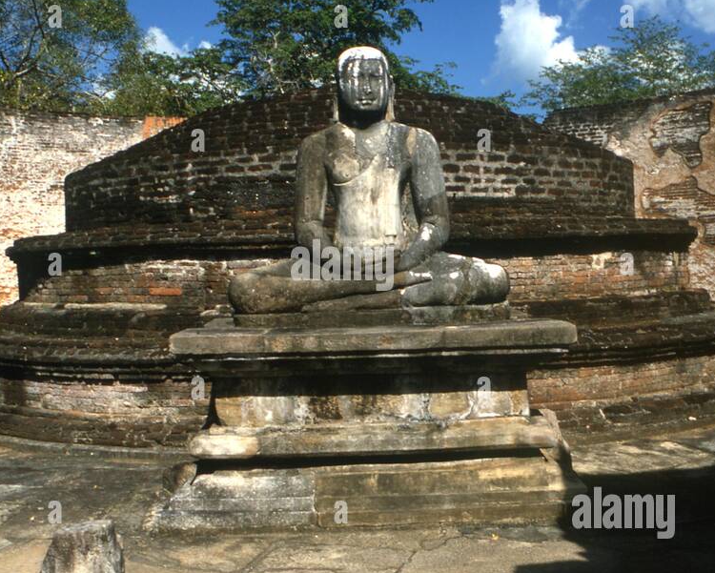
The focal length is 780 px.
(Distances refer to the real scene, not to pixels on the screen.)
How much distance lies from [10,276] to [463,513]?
14.5 m

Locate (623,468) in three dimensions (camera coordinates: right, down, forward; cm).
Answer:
(182, 125, 530)

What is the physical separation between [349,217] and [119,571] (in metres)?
2.46

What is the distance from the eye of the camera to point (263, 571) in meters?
3.52

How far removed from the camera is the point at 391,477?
413 cm

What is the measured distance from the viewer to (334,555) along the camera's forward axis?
3.71 meters

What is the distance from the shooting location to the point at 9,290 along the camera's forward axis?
16.1m

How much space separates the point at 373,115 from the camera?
462cm

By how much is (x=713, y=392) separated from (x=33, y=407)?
5952 mm

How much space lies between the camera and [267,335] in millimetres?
4106

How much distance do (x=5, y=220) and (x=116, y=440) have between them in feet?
37.8

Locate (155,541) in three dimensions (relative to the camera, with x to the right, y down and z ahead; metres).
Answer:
(-1.05, 1.32, 3.98)

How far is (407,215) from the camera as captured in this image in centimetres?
475

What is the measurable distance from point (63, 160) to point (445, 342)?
48.0 feet

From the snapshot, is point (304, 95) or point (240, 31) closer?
point (304, 95)

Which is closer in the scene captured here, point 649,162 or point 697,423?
point 697,423

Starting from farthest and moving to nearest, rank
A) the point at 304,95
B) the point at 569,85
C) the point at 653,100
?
the point at 569,85
the point at 653,100
the point at 304,95

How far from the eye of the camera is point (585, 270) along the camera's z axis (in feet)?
23.9

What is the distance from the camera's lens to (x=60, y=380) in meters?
6.54

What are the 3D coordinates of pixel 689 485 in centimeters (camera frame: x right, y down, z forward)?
(206, 124, 481)

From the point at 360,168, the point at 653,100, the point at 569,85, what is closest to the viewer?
the point at 360,168

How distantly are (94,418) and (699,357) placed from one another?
5.31 metres

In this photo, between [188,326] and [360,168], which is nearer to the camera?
[360,168]
